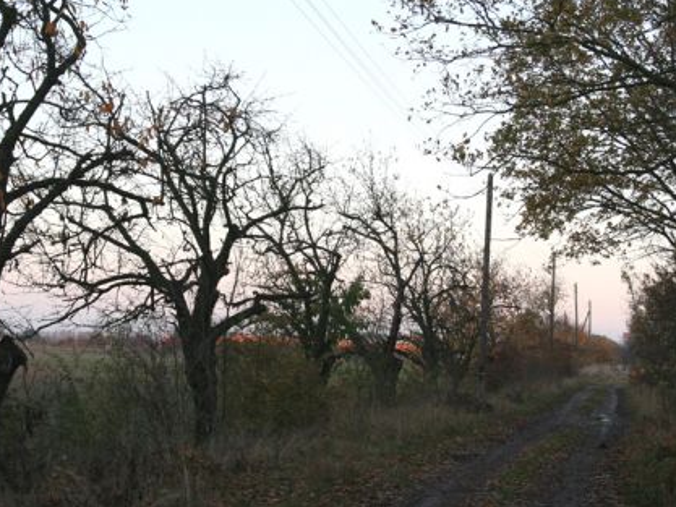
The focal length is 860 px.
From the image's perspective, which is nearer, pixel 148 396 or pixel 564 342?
pixel 148 396

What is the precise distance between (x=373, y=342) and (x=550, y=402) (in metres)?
13.9

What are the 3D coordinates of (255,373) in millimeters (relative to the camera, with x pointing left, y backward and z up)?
(2070, -21385, -3003)

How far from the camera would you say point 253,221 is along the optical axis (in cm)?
2155

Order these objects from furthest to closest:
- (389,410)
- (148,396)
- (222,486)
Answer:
(389,410) > (148,396) > (222,486)

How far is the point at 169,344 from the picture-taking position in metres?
17.7

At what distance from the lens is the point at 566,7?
41.6 ft

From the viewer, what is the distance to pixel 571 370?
7130 cm

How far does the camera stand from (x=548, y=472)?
16.4 metres

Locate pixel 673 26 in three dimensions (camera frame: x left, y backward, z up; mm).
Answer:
(-5322, -14074, 3605)

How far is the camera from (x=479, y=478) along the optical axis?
15182 millimetres

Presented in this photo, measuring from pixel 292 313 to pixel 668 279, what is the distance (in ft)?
34.0

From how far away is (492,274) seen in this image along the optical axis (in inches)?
1625

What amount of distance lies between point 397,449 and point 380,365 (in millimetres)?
10762

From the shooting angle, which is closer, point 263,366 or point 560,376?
point 263,366

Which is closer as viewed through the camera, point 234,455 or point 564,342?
point 234,455

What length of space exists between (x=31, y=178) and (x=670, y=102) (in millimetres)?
10628

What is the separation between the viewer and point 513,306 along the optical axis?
4125 cm

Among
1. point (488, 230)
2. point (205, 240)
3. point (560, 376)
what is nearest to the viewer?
point (205, 240)

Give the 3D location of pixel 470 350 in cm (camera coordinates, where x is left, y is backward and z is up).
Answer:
(-557, -3646, -409)

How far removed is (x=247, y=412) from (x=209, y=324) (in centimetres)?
252

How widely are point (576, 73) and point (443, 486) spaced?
23.7ft

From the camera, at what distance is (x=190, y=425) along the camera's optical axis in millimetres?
16402
